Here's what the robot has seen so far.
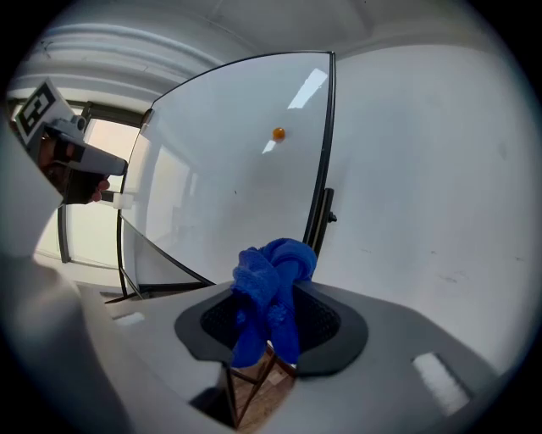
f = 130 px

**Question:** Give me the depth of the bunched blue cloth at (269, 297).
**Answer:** ~3.1 inches

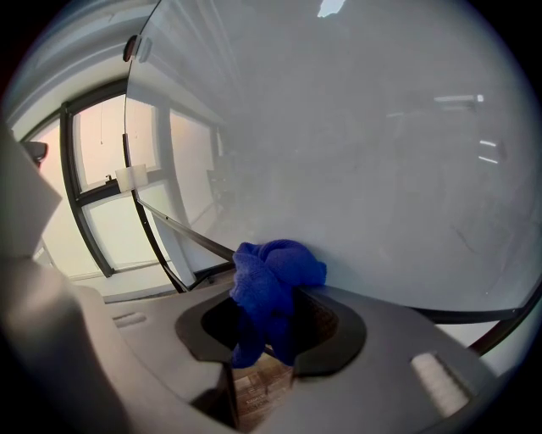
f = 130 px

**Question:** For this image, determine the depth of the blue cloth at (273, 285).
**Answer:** ~3.1 inches

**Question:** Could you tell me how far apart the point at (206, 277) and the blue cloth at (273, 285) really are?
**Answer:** ~45.1 inches

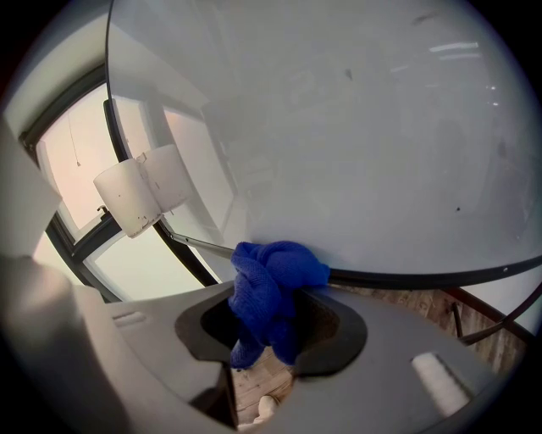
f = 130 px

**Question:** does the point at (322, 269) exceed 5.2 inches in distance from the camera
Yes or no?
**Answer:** no

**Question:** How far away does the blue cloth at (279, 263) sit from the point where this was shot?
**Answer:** ~3.5 inches

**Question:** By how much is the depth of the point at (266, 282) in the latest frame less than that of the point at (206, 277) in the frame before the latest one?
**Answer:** 34.6 inches

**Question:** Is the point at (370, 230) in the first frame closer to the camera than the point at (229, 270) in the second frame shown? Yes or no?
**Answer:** yes

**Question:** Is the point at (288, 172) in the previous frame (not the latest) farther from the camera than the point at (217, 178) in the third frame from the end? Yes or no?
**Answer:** no

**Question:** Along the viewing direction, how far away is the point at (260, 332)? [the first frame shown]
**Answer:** ~2.9 inches

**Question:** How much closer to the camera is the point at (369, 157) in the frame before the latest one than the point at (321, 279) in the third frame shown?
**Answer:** 1.5 inches

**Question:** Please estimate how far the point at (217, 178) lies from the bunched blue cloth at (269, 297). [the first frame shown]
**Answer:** ~13.0 inches

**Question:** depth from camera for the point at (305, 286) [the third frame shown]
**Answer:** ~3.5 inches

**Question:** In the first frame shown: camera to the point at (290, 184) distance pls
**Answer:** ~10.9 inches

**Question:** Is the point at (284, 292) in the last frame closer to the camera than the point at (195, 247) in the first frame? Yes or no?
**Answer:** yes

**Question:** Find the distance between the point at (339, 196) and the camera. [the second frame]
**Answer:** ~2.7 inches

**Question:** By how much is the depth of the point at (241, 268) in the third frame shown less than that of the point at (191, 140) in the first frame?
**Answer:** 11.1 inches

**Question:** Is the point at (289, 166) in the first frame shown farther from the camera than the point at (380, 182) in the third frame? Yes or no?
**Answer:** yes

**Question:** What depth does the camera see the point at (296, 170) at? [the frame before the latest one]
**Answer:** ~2.9 inches

